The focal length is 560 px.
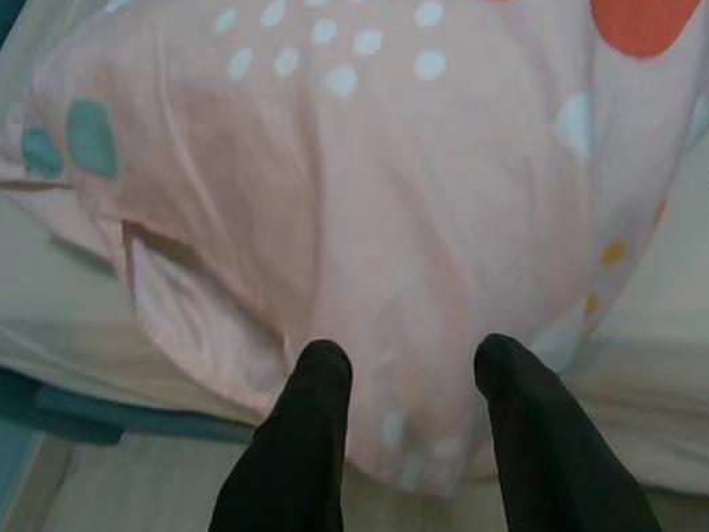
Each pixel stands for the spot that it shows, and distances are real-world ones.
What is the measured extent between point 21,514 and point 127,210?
69.0 centimetres

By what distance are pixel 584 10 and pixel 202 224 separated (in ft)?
0.659

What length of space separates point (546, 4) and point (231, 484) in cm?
18.7

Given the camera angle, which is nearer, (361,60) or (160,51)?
(361,60)

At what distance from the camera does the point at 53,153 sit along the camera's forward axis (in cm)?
33.3

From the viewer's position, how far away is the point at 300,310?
25.1 centimetres

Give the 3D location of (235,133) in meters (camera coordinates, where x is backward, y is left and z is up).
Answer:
(-0.241, 0.051, 0.057)

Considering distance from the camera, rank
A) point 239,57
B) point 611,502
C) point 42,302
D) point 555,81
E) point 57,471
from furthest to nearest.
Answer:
point 57,471, point 42,302, point 239,57, point 555,81, point 611,502

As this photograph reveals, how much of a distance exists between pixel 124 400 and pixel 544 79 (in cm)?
46.7

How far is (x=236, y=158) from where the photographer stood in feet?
0.807

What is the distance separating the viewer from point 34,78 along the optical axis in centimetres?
31.9

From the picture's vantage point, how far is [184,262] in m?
0.331

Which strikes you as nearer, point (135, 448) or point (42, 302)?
point (42, 302)

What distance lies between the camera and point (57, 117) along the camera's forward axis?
0.315 m

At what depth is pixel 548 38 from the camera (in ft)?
0.612

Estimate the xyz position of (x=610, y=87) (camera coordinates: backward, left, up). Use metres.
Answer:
(-0.184, -0.086, 0.060)

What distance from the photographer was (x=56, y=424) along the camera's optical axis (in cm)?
79.4

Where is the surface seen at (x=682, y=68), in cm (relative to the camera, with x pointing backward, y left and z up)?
(-18.8, -11.4, 6.8)

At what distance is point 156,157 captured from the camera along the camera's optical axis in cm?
28.3

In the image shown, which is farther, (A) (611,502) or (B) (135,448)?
(B) (135,448)

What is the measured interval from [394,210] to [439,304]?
0.037m

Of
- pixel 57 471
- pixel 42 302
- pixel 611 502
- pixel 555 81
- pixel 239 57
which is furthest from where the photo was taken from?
pixel 57 471

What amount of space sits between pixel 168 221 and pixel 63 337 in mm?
196
